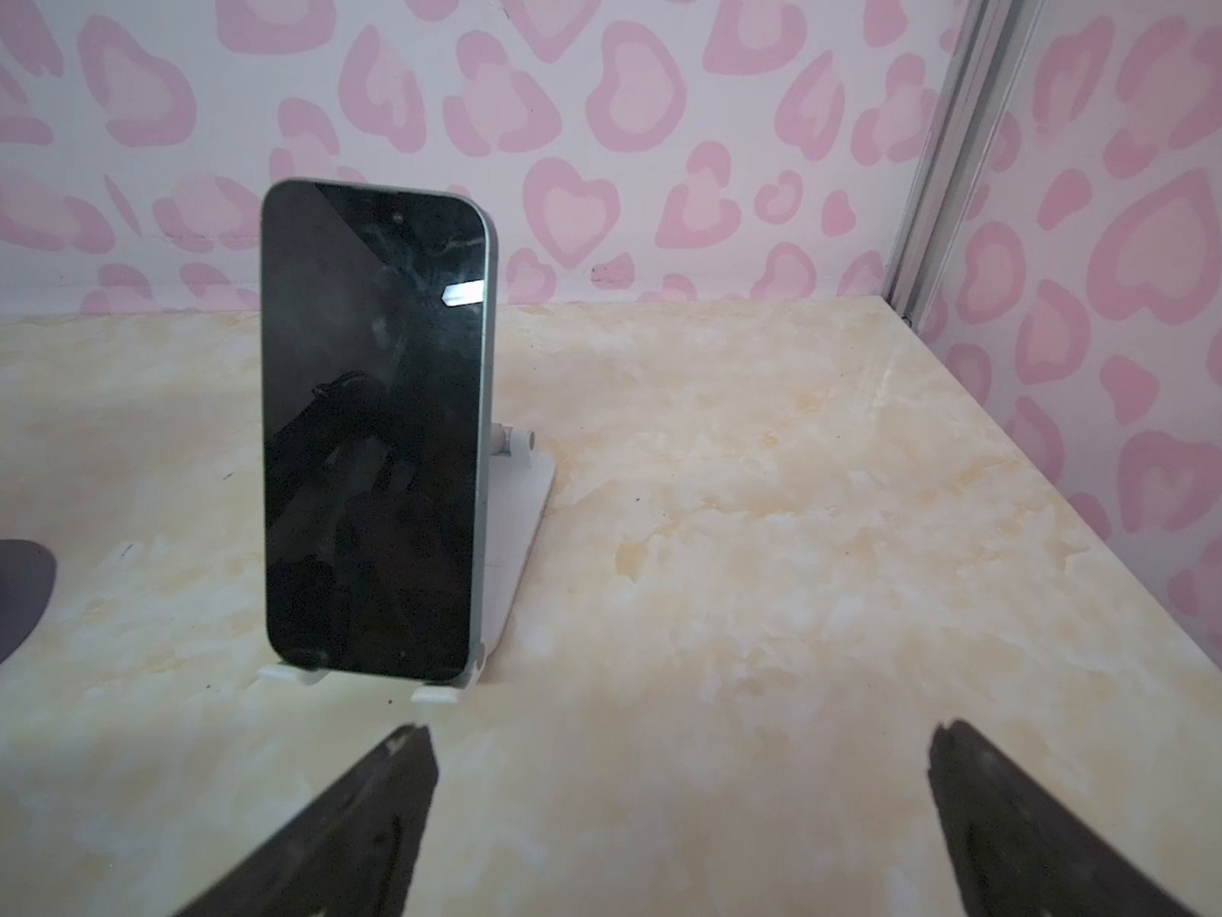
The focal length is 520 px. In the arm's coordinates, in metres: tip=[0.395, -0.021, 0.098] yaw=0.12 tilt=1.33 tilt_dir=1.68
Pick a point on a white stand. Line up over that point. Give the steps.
White stand: at (523, 460)
Where the gripper would land: (663, 888)
Error right in the picture: about -0.073 m
Error up in the picture: about 0.158 m
Picture right, in the arm's axes = (cos(yaw), sin(yaw)) = (cos(0.12), sin(0.12)) = (0.993, 0.120)
Picture up, in the arm's axes = (-sin(yaw), cos(yaw)) = (-0.120, 0.993)
Move = error right * picture right + error up * picture up = -0.073 * (0.993, 0.120) + 0.158 * (-0.120, 0.993) = (-0.091, 0.148) m
New position = tip + move = (0.395, -0.021) + (-0.091, 0.148) = (0.304, 0.127) m
Distance to move = sqrt((-0.091)^2 + 0.148^2) = 0.174 m
Lined up before moving (within 0.02 m)? 0.174 >= 0.02, so no
